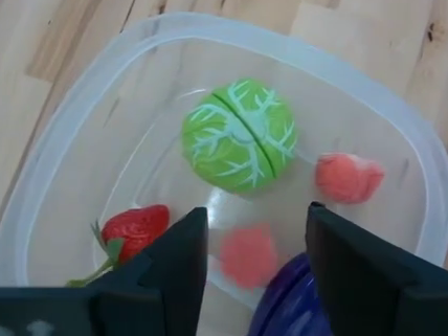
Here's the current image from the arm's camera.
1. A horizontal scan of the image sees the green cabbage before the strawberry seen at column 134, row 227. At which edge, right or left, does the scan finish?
left
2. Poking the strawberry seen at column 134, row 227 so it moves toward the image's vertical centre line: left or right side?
left
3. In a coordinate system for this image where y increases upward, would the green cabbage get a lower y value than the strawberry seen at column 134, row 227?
no
